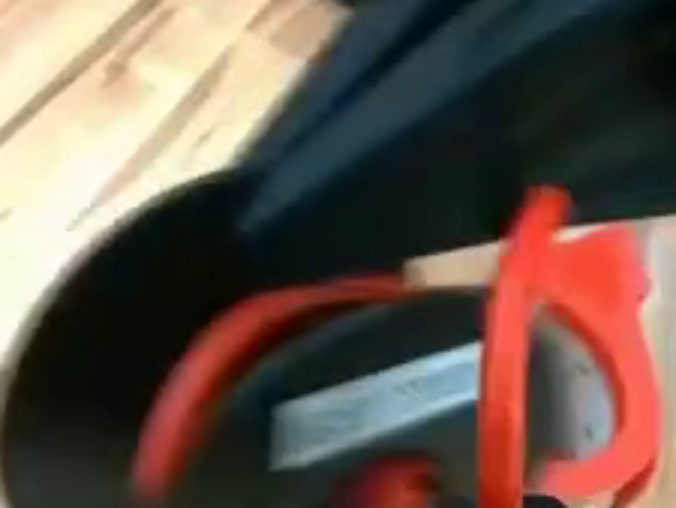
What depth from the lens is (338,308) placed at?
0.13 meters

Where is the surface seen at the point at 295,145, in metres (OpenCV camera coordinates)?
(-0.005, -0.013, 0.126)

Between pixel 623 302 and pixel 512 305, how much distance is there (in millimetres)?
250

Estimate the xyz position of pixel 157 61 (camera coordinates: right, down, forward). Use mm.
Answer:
(-76, -81, 432)

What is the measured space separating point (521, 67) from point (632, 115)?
0.03m

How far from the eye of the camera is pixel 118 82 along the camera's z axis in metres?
0.41

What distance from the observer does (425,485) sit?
0.12 m

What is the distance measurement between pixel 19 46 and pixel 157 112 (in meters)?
0.06

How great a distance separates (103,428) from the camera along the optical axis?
0.12 meters

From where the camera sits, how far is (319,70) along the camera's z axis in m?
0.13

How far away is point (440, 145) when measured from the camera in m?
0.12

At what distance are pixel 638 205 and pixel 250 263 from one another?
2.33 inches

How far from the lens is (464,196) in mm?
128

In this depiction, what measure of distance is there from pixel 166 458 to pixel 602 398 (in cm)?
23.9

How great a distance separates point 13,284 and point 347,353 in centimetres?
23.5

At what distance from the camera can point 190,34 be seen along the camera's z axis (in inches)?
17.84

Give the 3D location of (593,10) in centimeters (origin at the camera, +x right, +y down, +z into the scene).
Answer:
(3.1, -2.9, 12.0)

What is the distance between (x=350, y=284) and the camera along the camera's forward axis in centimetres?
13.0
